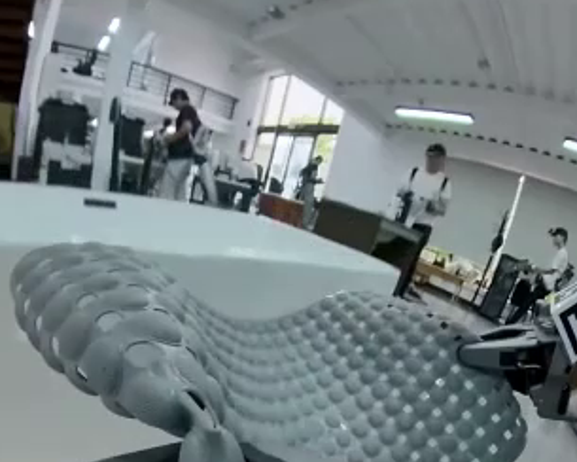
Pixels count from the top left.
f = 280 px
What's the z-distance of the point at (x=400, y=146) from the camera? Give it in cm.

~591.0 centimetres

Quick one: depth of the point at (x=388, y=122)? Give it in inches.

~232.4 inches

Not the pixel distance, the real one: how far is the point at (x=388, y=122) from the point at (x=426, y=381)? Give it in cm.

~635.3 centimetres

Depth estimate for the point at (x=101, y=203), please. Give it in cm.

~71.5 centimetres

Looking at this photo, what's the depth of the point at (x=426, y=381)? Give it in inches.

~12.0 inches

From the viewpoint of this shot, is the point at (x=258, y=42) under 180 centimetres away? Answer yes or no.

No

